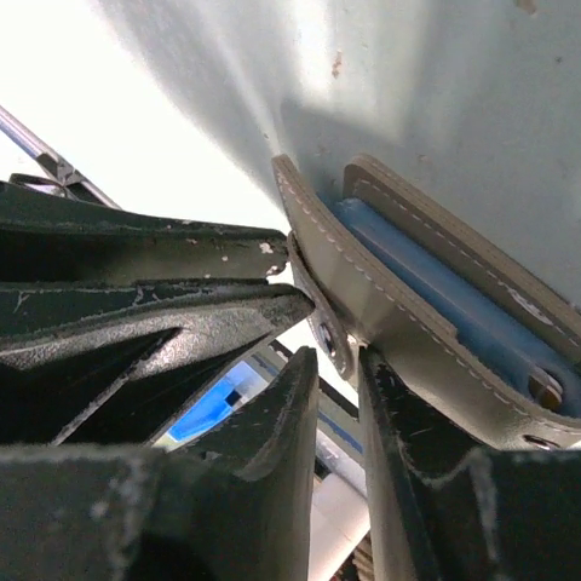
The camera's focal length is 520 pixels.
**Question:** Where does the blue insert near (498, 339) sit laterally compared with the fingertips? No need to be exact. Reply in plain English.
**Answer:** The left/right gap between the gripper fingers and the blue insert near (498, 339) measures 3 cm right.

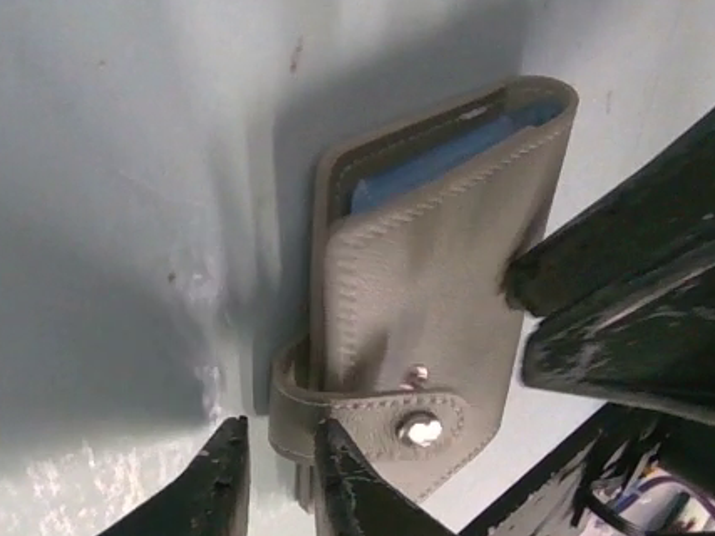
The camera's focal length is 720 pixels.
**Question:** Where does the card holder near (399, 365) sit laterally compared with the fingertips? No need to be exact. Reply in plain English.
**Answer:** The left/right gap between the gripper fingers and the card holder near (399, 365) measures 3 cm right.

